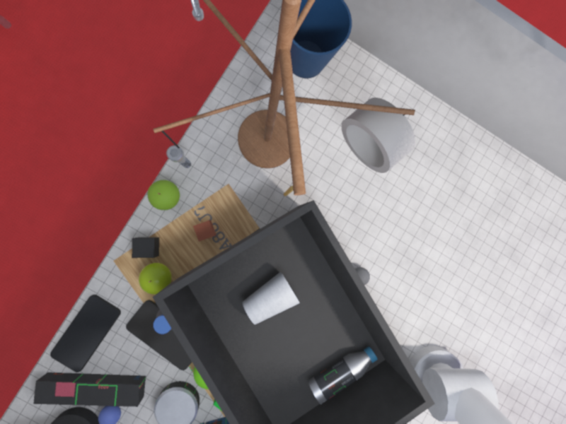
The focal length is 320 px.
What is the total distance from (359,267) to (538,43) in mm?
485

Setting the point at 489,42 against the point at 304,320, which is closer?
the point at 489,42

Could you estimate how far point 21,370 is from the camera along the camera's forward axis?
4.040ft

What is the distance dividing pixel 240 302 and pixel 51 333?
102.2 centimetres

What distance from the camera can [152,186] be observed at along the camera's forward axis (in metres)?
0.629

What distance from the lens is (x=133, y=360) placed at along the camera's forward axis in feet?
2.175

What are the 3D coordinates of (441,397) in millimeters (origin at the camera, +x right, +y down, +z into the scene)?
(295, 347, 601)

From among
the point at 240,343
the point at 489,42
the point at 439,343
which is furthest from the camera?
the point at 439,343

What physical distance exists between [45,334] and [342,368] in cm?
120.3

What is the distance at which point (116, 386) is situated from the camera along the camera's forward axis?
2.042ft

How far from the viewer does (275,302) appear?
2.037 ft

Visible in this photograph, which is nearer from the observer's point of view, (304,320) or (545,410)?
(304,320)

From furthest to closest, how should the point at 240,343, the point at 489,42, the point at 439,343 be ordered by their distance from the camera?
the point at 439,343, the point at 240,343, the point at 489,42

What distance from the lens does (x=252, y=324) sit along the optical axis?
0.683m

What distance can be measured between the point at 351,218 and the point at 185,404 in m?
0.509

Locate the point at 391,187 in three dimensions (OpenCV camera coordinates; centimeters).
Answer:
(24.5, -5.5, 72.6)

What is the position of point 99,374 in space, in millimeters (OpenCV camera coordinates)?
(-371, 330, 651)

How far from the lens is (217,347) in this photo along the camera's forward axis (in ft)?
2.050

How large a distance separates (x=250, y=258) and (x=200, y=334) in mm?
182

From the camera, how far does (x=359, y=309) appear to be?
65.7 centimetres

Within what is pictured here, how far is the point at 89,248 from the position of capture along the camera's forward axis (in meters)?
1.268

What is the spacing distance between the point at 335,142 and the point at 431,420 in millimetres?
657

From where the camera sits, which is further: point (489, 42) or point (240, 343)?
point (240, 343)
